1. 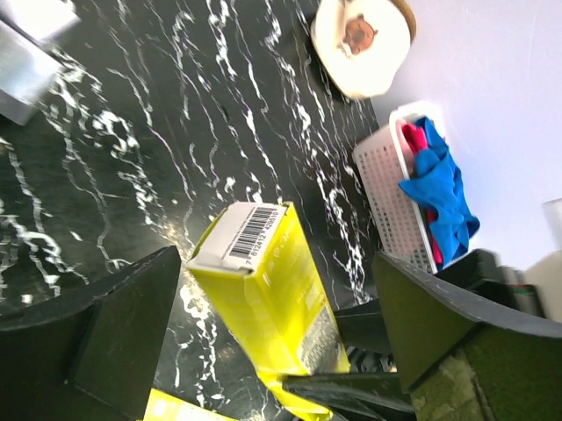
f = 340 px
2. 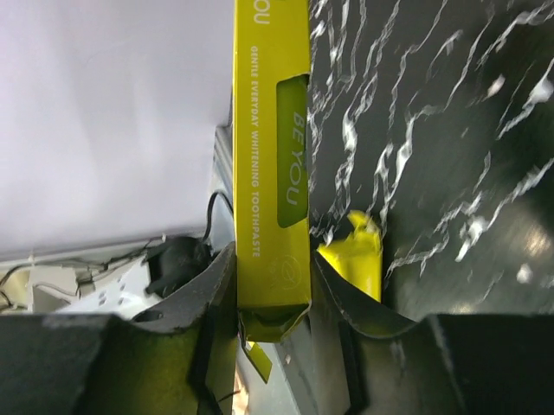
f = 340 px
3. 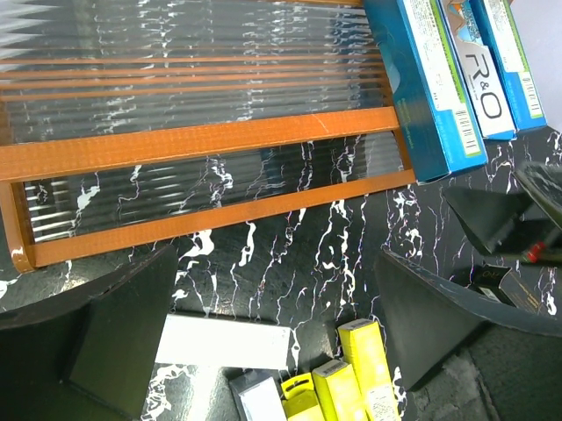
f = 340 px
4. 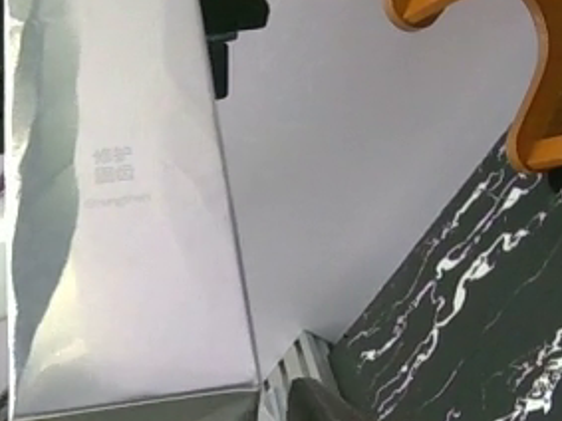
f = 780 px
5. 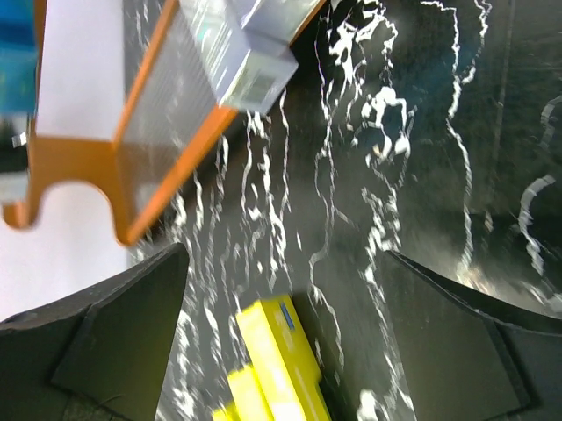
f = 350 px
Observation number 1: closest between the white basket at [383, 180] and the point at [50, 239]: The point at [50, 239].
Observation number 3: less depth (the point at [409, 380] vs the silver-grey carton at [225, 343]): The point at [409, 380].
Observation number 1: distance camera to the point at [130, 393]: 10.0 cm.
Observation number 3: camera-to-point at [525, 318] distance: 7.6 cm.
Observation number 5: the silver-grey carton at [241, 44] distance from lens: 20.1 cm.
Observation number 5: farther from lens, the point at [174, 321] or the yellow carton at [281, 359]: The yellow carton at [281, 359].
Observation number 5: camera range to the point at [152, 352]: 11.2 cm.
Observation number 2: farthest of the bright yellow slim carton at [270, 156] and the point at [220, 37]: The point at [220, 37].
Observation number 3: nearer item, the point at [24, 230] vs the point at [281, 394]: The point at [24, 230].
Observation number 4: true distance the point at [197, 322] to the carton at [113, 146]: 3.4 cm.
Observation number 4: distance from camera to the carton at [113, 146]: 12.8 cm.
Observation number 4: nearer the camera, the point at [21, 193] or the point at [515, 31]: The point at [21, 193].
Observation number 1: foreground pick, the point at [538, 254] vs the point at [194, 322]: The point at [194, 322].
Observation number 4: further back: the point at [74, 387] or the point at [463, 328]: The point at [463, 328].
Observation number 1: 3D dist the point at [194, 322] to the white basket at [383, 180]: 41.2 cm.
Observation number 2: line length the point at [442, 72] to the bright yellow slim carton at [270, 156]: 12.2 cm.
